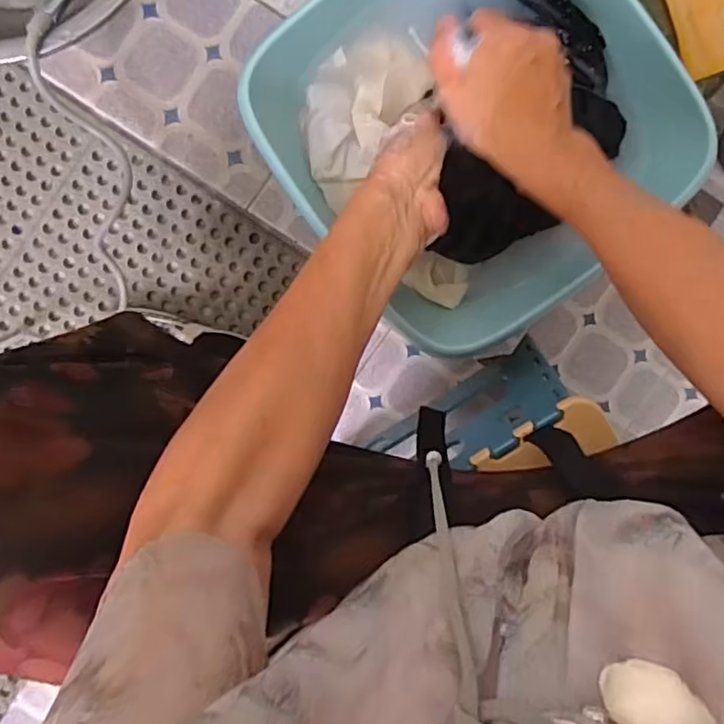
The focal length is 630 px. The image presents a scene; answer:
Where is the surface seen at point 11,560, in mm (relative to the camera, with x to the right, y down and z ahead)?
(-167, 91, 333)

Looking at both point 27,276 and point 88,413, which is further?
point 27,276

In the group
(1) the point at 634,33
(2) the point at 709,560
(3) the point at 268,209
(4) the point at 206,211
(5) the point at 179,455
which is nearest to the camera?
(2) the point at 709,560

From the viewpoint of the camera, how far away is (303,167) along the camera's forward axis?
1.774ft

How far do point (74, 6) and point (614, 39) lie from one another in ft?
1.532

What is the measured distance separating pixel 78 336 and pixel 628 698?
0.480 meters

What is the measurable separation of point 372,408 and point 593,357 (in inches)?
10.58

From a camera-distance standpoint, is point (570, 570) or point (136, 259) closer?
point (570, 570)

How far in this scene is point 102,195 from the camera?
2.387 feet

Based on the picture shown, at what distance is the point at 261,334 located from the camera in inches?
14.66

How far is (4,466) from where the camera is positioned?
33.2cm

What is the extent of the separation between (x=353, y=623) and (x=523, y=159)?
273 mm

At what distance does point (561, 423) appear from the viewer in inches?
20.84

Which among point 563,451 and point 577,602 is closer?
point 577,602

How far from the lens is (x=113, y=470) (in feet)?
1.227

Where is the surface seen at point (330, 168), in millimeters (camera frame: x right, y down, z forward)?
(-27, -176, 547)

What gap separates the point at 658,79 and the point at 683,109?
33 mm

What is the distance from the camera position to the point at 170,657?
254 millimetres

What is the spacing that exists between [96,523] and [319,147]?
34.7 cm

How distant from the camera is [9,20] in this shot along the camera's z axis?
56.7 cm

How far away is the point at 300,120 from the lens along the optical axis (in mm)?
537

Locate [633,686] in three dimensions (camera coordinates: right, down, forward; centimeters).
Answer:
(8.3, 9.6, 20.4)

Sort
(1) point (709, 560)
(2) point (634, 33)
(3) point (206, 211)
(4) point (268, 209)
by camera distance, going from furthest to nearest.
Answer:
(3) point (206, 211)
(4) point (268, 209)
(2) point (634, 33)
(1) point (709, 560)
